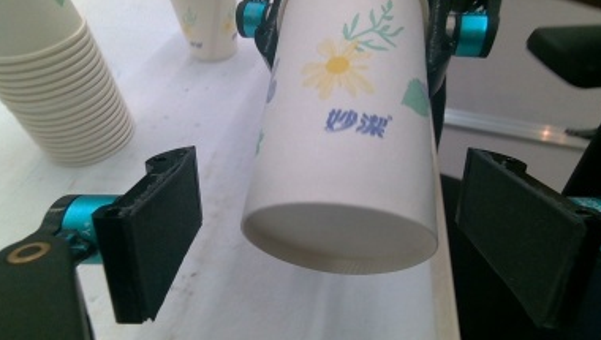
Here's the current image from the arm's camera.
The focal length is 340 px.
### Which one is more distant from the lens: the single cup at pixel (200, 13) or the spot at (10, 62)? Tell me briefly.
The single cup at pixel (200, 13), I'd say.

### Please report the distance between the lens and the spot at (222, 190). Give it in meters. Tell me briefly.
Roughly 0.254 metres.

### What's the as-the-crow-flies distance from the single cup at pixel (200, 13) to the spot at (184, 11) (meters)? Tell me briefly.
Close to 0.016 metres.

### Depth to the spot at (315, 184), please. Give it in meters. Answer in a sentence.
I'd estimate 0.079 metres.

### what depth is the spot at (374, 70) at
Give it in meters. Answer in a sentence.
It's roughly 0.091 metres from the lens.

